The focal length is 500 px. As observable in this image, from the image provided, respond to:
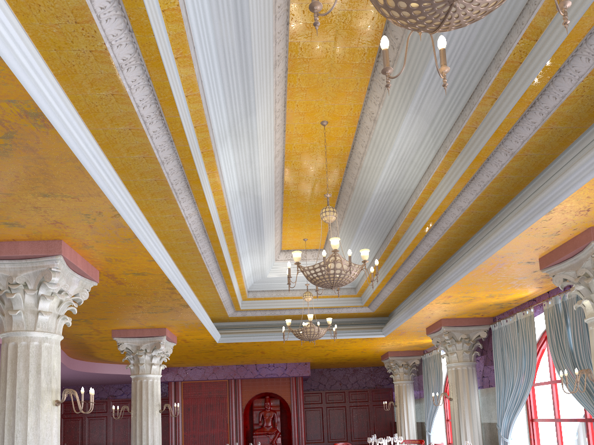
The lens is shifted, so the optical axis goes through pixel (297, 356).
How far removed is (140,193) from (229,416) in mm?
11981

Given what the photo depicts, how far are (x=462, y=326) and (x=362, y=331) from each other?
2517 millimetres

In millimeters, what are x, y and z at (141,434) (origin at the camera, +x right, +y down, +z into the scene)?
(-3025, 1524, 9650)

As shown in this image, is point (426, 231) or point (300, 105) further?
point (426, 231)

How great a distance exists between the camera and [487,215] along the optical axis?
20.5ft

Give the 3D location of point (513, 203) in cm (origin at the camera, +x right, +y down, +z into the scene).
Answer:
(255, -180, 584)

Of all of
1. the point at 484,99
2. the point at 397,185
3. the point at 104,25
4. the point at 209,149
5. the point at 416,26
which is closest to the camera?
the point at 416,26

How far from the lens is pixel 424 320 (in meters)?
10.1

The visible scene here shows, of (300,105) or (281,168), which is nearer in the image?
(300,105)

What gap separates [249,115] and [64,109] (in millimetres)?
2372

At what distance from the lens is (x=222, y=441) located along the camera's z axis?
16.4 m

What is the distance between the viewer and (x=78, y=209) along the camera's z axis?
429 cm

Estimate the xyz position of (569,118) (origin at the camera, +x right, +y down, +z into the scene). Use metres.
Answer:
(2.31, -2.02, 4.22)

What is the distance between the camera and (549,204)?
4.70 meters

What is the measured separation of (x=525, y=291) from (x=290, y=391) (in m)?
9.86

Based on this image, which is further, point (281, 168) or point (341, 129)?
point (281, 168)

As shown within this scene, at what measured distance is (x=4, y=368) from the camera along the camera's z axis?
508 centimetres

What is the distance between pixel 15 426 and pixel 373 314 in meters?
8.59

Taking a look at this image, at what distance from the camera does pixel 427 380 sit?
14.1m

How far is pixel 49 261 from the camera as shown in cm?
500

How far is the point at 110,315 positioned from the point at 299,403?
9.17 meters

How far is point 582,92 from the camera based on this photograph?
3880 mm

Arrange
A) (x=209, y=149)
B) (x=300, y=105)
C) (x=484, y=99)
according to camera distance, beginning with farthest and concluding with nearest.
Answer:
1. (x=300, y=105)
2. (x=209, y=149)
3. (x=484, y=99)
